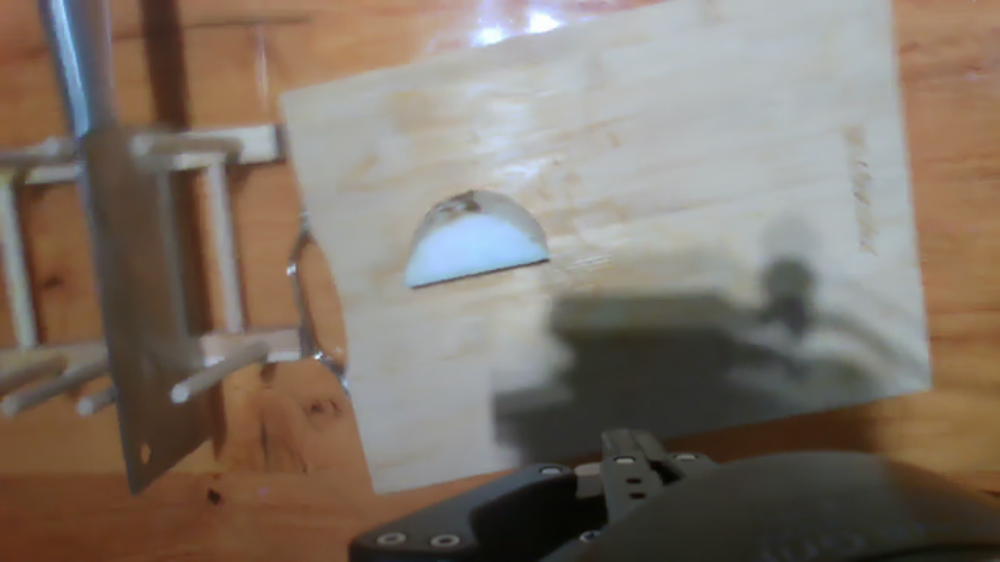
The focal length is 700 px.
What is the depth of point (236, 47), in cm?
41.2
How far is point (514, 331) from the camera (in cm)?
41.3
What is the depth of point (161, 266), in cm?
38.4
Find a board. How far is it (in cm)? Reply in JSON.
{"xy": [682, 125], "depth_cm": 38.9}
